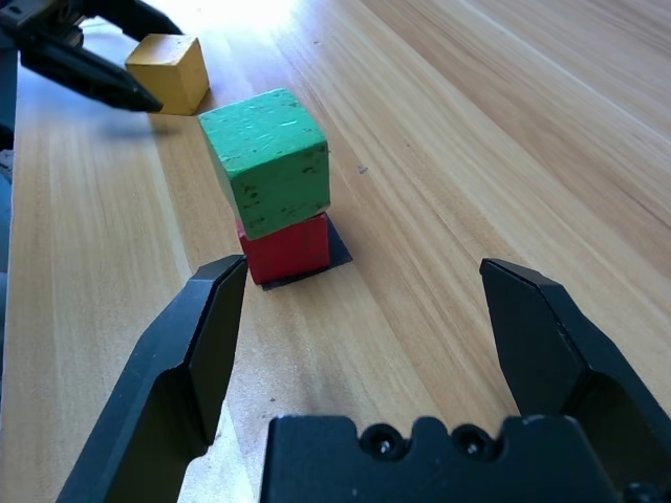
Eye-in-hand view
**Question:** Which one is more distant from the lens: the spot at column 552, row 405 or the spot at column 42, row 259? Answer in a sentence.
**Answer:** Of the spot at column 552, row 405 and the spot at column 42, row 259, the one sitting further away is the spot at column 42, row 259.

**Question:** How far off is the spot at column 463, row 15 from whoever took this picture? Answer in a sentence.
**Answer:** The z-distance from the camera to the spot at column 463, row 15 is 0.374 m.

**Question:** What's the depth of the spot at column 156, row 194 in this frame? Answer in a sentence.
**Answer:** From the viewpoint of this photo, the spot at column 156, row 194 is 0.256 m away.

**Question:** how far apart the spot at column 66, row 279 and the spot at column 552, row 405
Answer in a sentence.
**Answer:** The Euclidean distance from the spot at column 66, row 279 to the spot at column 552, row 405 measures 0.231 m.

